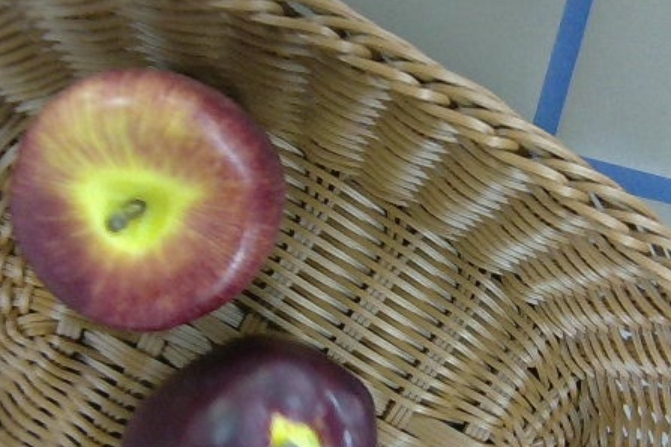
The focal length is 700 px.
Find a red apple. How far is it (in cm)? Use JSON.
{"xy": [146, 189], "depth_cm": 18.3}
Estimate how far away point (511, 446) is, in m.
0.271
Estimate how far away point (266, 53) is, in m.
0.209
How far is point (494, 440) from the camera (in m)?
0.271
